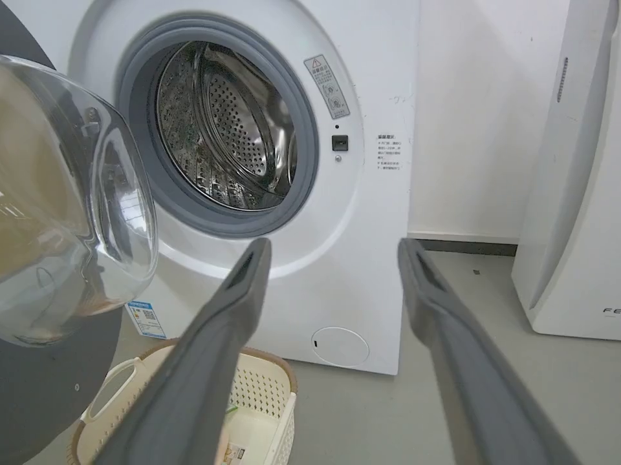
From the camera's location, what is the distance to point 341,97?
40.7 cm

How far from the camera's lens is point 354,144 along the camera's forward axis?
432mm

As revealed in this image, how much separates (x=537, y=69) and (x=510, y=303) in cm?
57.7

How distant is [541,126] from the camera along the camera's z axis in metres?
0.760

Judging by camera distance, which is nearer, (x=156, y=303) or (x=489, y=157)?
(x=156, y=303)

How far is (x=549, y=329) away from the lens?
2.177ft

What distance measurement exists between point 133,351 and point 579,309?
99.7cm

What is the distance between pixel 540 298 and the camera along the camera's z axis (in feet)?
2.128

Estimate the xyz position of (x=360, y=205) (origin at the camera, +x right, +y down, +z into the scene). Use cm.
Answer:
(7.3, -3.9, 45.4)

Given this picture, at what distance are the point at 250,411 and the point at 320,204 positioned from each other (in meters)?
0.409

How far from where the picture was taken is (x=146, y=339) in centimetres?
80.9

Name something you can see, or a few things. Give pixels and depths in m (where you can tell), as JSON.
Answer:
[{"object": "bowl", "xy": [26, 187]}, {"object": "black disc", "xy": [0, 394]}, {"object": "machine", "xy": [369, 194], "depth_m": 0.442}]

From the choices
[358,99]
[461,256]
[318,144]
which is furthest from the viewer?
[461,256]

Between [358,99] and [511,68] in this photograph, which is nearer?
[358,99]

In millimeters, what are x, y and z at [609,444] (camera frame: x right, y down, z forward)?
(494, 354, 477)

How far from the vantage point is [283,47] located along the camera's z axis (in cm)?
39.9

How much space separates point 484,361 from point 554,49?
3.063 feet

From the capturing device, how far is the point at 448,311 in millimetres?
76
